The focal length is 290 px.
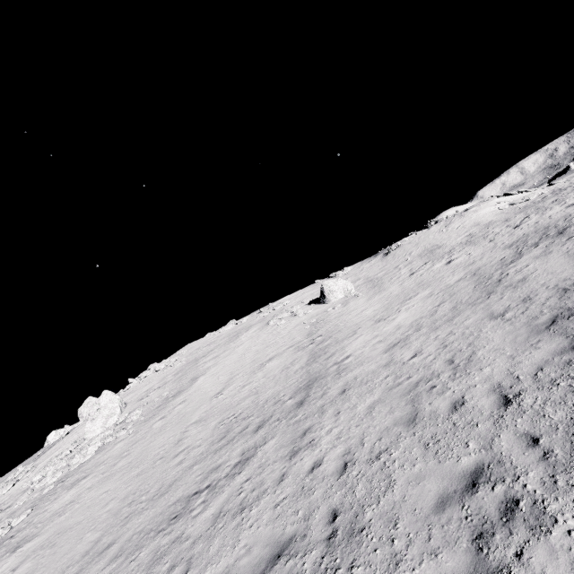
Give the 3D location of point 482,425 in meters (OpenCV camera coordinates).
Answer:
(4.15, 2.95, 6.11)

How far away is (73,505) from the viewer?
14750 millimetres

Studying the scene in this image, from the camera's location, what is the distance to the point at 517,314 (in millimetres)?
9672

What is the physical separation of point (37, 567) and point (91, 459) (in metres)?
9.28

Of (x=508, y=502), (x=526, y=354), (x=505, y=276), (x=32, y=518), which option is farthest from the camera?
(x=32, y=518)

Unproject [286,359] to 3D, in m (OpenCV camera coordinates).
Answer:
(-0.03, 4.86, 19.33)

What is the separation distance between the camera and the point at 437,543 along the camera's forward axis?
445 centimetres

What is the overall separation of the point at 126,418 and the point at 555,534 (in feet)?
88.2

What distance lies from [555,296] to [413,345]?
192 inches

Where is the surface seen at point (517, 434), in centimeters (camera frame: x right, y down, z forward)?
(437, 279, 543)

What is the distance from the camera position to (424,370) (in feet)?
31.4

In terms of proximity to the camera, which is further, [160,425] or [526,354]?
[160,425]

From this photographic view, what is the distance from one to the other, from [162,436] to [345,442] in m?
13.6

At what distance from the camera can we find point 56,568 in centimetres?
1035

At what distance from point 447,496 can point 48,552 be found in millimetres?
15872

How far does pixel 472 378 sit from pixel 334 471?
14.6ft

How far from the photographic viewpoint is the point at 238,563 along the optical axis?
6.36 meters

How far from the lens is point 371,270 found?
35094mm

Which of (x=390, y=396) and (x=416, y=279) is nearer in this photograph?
(x=390, y=396)

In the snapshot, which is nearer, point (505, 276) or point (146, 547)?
point (146, 547)

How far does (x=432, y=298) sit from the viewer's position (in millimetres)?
16250

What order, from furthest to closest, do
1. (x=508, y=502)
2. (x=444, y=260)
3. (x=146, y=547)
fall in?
1. (x=444, y=260)
2. (x=146, y=547)
3. (x=508, y=502)

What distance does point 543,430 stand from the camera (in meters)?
5.20
